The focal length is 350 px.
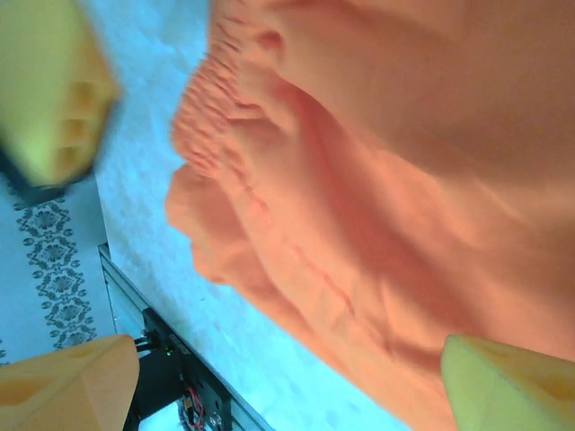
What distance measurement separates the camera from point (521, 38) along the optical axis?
0.109 metres

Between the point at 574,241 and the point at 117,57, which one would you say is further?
the point at 117,57

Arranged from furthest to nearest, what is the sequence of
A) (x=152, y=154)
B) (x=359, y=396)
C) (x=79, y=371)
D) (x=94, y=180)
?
(x=94, y=180)
(x=152, y=154)
(x=359, y=396)
(x=79, y=371)

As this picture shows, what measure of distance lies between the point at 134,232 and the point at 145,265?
0.149 ft

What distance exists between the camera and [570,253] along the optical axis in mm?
113

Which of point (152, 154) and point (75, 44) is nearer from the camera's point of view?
point (75, 44)

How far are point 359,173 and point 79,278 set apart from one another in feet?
2.037

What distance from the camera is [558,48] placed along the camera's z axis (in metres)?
0.103

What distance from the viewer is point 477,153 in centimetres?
12.7

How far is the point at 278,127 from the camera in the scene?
192mm

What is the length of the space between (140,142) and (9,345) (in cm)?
46.7

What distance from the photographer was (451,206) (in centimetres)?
13.9

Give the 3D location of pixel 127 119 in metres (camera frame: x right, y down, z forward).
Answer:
(-0.171, -0.106, 0.375)

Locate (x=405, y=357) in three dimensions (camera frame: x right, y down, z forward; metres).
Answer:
(0.056, 0.065, 0.166)

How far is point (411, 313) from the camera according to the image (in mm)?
160

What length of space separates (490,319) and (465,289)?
0.046 ft

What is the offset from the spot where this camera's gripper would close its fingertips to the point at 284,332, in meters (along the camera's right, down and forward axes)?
(-0.003, 0.044, 0.155)

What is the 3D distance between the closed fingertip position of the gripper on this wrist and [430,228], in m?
0.086

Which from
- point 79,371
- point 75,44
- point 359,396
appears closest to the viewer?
point 79,371

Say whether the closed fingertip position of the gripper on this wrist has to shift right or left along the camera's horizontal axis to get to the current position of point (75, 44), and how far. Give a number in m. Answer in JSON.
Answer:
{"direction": "left", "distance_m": 0.060}

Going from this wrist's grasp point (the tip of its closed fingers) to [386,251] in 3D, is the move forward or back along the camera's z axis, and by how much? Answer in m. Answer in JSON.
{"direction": "forward", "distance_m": 0.071}

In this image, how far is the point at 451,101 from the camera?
0.423 ft

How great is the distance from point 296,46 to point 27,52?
117 millimetres

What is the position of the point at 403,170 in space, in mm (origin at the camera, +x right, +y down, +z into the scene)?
(49, -21, 150)

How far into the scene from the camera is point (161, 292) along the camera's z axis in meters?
0.427

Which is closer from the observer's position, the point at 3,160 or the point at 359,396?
the point at 3,160

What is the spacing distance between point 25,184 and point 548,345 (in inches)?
7.57
